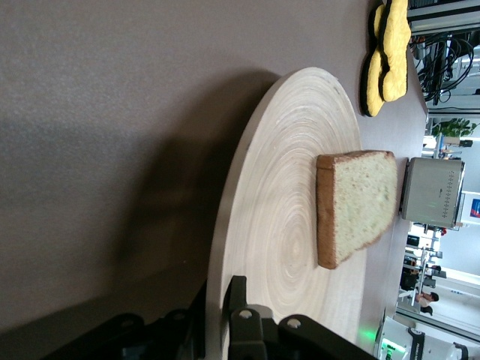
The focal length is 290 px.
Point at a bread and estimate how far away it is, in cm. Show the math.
Pixel: (357, 180)
Edges: (357, 151), (357, 249)
Size in the image = 249 - 151 = 98 px
Actual size ≈ 11.2 cm
Depth = focal length · actual size / size in the image = 290 · 11.2 / 98 = 33.1 cm
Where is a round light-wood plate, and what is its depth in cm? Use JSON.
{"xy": [304, 119], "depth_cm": 23.7}
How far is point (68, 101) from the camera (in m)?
0.10
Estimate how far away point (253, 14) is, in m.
0.19
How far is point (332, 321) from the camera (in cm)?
32.9
